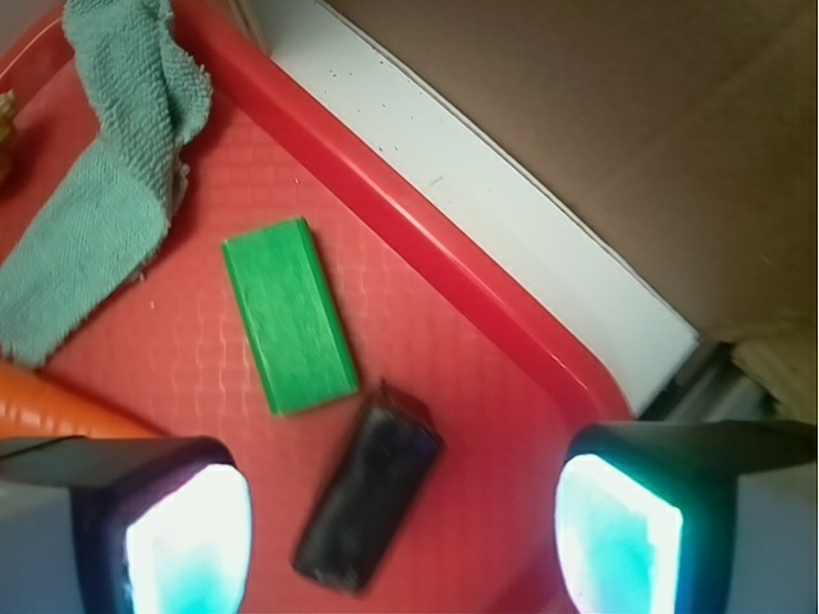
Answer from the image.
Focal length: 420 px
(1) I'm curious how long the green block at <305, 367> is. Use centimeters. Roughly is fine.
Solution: My estimate is 6 centimeters.
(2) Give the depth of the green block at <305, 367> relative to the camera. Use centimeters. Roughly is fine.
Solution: Around 13 centimeters.
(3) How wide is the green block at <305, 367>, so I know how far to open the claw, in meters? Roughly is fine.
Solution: Just about 0.03 meters.
